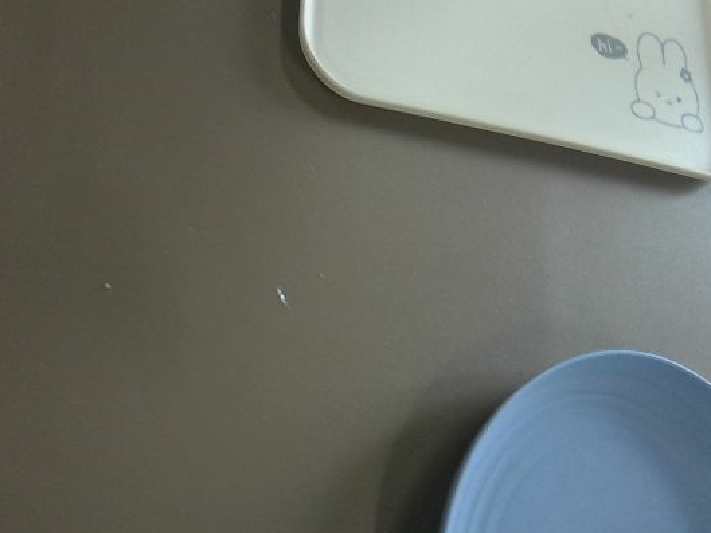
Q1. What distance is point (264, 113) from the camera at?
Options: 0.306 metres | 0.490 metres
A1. 0.306 metres

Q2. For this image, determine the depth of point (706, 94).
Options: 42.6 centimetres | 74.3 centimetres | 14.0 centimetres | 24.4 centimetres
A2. 42.6 centimetres

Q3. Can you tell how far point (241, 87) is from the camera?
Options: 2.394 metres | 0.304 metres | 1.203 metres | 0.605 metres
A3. 0.304 metres

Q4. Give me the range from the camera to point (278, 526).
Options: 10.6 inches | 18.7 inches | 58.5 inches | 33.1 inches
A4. 10.6 inches

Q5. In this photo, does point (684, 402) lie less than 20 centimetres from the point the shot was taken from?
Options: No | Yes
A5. No

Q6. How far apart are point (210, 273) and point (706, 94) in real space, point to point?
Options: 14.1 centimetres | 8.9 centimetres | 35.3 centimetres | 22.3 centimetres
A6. 35.3 centimetres

